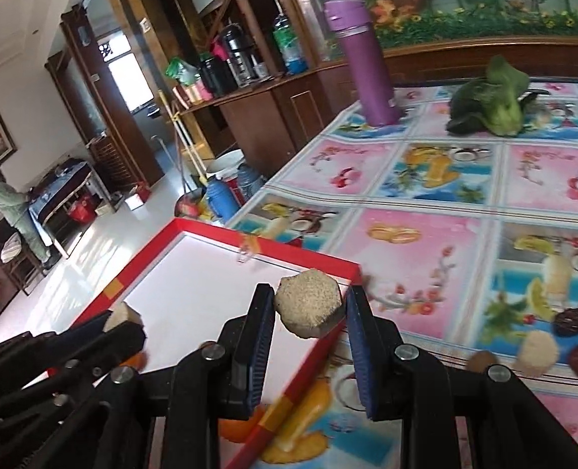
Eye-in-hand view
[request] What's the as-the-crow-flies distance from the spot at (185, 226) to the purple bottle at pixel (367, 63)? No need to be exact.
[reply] About 36 cm.
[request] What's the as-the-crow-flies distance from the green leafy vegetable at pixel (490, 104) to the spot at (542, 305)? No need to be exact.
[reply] About 26 cm.
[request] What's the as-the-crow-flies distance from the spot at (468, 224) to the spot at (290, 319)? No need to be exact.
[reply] About 21 cm.
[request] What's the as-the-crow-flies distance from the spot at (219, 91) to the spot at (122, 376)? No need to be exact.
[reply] About 172 cm.
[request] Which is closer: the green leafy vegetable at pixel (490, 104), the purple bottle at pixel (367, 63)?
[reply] The green leafy vegetable.
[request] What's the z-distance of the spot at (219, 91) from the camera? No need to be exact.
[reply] About 154 cm.
